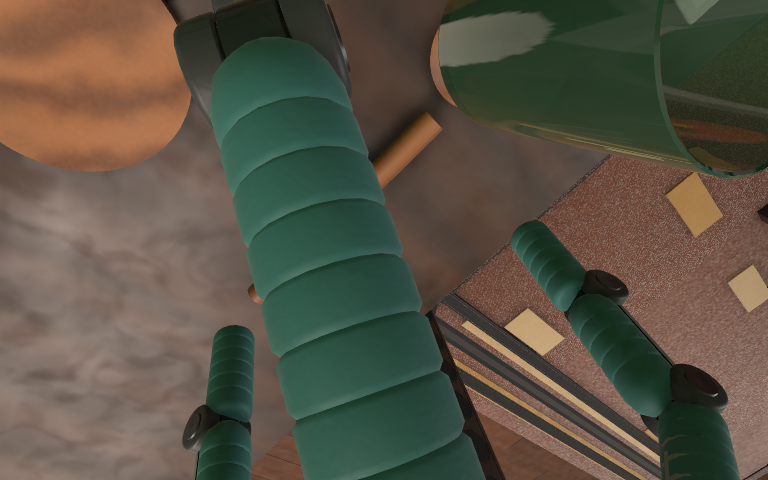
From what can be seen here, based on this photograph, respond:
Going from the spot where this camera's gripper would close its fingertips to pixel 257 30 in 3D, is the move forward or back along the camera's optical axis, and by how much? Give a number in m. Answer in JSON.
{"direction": "back", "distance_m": 0.121}

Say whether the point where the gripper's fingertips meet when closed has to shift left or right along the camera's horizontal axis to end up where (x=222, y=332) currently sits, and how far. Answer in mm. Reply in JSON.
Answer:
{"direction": "left", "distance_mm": 52}

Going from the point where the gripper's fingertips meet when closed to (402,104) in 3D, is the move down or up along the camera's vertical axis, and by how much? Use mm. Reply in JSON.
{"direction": "up", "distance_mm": 62}

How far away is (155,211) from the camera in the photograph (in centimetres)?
26.2

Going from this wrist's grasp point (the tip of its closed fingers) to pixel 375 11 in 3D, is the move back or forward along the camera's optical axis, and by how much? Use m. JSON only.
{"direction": "forward", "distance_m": 0.055}

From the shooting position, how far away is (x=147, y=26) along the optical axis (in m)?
0.210

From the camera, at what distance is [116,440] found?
34.9 centimetres

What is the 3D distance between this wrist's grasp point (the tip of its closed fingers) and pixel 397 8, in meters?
0.116

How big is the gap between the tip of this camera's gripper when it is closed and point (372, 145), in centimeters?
10.1

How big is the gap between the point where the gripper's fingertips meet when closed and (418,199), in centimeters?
12.2

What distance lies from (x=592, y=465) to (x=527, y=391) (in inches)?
29.97

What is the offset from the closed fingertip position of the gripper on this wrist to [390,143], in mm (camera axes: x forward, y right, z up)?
(93, 14, 44)

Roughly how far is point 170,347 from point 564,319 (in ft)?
5.065

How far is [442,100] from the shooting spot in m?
0.262

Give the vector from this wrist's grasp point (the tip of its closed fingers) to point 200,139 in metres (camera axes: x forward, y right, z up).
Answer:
(0.070, -0.081, 0.041)

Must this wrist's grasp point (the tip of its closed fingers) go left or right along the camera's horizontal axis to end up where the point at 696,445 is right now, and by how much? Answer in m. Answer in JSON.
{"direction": "right", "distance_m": 0.083}

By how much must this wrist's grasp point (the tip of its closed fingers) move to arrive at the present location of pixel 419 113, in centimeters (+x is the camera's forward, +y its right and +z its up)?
(8.7, 2.9, 5.9)

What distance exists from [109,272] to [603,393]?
2048mm

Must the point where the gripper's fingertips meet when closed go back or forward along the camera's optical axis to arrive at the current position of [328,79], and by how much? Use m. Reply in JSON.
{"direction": "back", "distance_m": 0.123}

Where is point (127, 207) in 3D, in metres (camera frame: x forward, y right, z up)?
(0.257, -0.134, 0.017)
